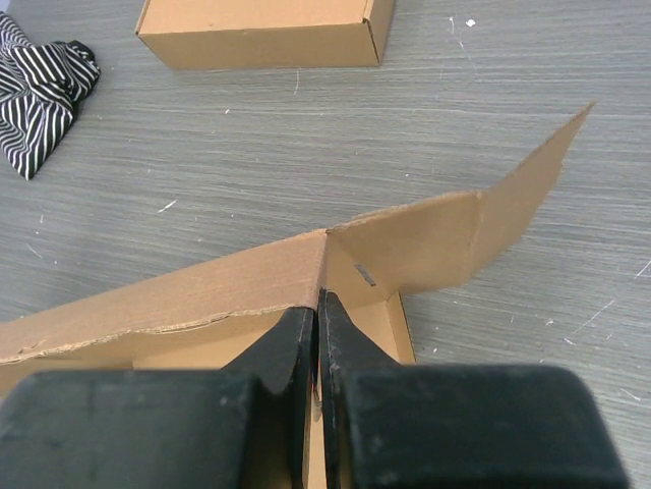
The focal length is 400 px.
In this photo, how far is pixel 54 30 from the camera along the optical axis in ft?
1.884

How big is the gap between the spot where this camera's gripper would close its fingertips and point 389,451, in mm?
117

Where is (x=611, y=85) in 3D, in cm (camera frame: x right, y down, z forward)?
(23.8, -13.4, 32.3)

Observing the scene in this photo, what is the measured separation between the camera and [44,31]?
0.581 metres

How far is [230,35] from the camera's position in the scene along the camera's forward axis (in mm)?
393

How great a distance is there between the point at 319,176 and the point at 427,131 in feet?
0.352

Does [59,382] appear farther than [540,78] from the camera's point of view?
No

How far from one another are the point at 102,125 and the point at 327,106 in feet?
0.968

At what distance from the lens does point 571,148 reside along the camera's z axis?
321mm

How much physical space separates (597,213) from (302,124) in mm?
271

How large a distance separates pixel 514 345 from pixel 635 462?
303 mm

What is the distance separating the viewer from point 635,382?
0.892 feet

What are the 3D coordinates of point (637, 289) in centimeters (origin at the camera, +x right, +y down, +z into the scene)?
(22.8, 2.9, 28.4)

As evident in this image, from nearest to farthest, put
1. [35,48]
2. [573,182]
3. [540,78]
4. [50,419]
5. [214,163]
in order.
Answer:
[50,419], [573,182], [540,78], [214,163], [35,48]

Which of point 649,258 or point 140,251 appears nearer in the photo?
point 649,258

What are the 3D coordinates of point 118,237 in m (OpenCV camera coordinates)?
(-0.225, -0.013, 0.443)

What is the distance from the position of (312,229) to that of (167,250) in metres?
0.161

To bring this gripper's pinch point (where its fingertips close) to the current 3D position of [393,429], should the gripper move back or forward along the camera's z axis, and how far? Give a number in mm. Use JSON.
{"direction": "back", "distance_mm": 115}

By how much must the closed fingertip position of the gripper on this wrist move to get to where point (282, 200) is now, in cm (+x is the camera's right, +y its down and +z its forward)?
(-3.5, -6.6, 24.1)

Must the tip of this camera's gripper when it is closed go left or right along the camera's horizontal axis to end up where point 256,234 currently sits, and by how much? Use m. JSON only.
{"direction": "left", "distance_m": 0.059}

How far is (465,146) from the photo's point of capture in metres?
0.348

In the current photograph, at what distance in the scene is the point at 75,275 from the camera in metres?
0.449

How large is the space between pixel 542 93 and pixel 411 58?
123 millimetres

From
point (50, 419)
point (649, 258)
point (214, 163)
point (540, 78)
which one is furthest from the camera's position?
point (214, 163)

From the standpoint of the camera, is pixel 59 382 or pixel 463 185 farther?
pixel 463 185

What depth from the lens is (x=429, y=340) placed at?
0.319 metres

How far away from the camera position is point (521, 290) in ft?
1.008
